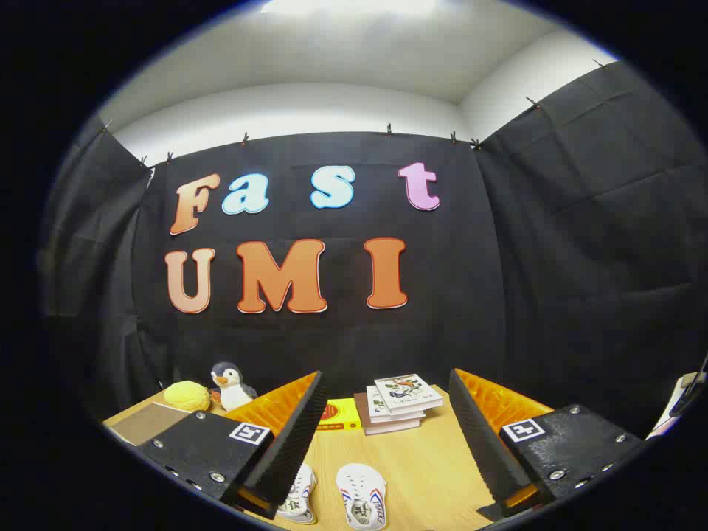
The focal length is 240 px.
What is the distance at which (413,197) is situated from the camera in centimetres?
107.4

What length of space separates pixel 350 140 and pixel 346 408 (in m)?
1.352

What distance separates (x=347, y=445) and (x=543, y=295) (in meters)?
0.930

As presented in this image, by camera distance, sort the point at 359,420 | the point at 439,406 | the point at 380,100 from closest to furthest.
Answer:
the point at 359,420 → the point at 439,406 → the point at 380,100

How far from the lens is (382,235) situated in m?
1.015

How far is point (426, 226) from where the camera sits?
1041 millimetres

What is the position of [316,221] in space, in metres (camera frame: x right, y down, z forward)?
(-0.162, -0.214, 1.010)

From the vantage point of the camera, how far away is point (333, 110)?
1.352m

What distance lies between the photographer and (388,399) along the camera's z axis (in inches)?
22.35

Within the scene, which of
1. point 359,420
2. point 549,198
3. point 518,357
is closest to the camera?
point 359,420

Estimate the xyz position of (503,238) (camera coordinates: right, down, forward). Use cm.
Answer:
(70.8, -15.7, 99.7)

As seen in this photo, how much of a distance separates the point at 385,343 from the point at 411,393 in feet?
1.110

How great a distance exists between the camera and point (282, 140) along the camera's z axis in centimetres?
110.9

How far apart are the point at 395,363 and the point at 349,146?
3.943 ft

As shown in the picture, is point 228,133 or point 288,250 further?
point 228,133

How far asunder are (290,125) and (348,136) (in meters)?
0.485

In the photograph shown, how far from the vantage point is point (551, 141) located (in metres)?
0.647

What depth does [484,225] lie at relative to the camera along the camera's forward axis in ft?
3.498

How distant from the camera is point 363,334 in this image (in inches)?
36.22

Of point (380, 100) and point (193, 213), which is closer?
point (193, 213)

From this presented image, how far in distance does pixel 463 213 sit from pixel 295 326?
3.170ft

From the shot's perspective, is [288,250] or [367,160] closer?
[288,250]

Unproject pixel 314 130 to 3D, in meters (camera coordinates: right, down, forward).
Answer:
(-0.279, -0.968, 1.285)
